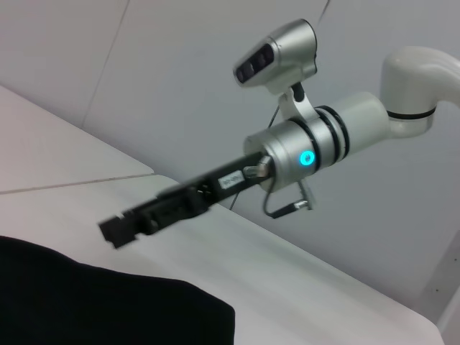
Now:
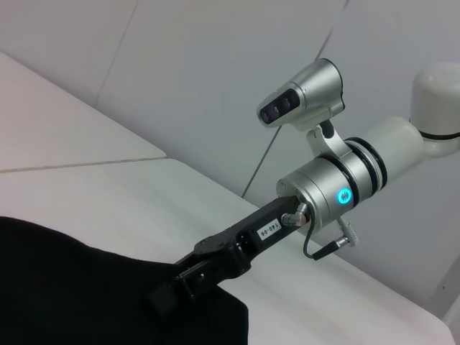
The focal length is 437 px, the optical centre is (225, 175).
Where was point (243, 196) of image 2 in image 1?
[231, 208]
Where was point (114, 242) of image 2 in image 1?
[104, 258]
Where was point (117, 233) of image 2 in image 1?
[106, 249]
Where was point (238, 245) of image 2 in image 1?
moved
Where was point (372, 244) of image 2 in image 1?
[359, 249]
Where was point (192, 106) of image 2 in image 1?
[177, 123]
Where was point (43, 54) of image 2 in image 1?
[29, 78]
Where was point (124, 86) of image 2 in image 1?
[110, 106]
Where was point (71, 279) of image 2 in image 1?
[62, 295]
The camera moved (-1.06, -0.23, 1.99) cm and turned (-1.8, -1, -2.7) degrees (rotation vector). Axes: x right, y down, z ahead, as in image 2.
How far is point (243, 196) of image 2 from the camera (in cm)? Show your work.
In image 1: (231, 208)
Lens distortion: small
Without the rotation = (231, 208) rotated by (1.8, 1, 2.7) degrees = (237, 195)
Shift in x = 237 - 243 = -6 px, too small to triangulate
Estimated depth ≈ 88.8 cm
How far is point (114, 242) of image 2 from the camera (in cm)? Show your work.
In image 1: (104, 258)
Lens distortion: small
Without the rotation = (104, 258) rotated by (1.8, 1, 2.7) degrees = (109, 238)
Shift in x = 109 - 114 = -5 px, too small to triangulate
Estimated depth ≈ 46.1 cm
